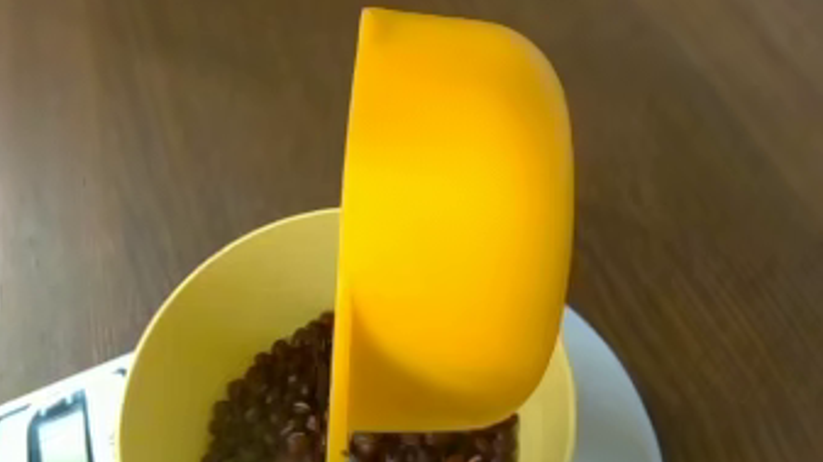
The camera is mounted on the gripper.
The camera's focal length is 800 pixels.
A ruler laid along the small yellow plastic scoop would read about 0.055 meters.
The pale yellow round bowl appears at a camera distance of 0.249 meters.
To grasp the small yellow plastic scoop, the gripper must open about 0.028 meters.
Measured from the camera, the small yellow plastic scoop is 0.095 meters away.
